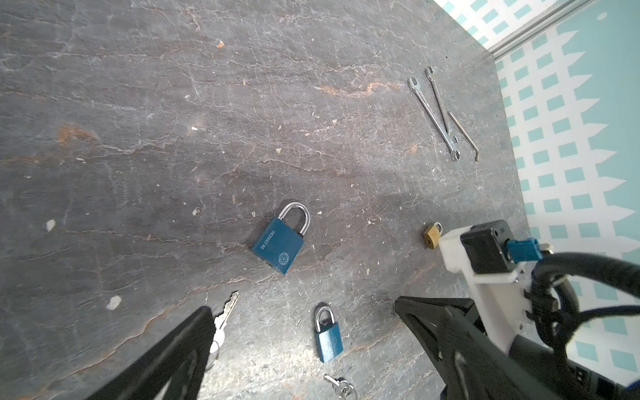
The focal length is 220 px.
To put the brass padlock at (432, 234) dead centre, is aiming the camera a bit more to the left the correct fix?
no

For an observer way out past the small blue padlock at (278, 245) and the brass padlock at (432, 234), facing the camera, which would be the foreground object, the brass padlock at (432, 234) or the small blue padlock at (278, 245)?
the brass padlock

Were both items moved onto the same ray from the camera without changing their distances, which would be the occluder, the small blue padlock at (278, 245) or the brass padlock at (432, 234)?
the small blue padlock

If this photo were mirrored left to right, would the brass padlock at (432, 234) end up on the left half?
yes

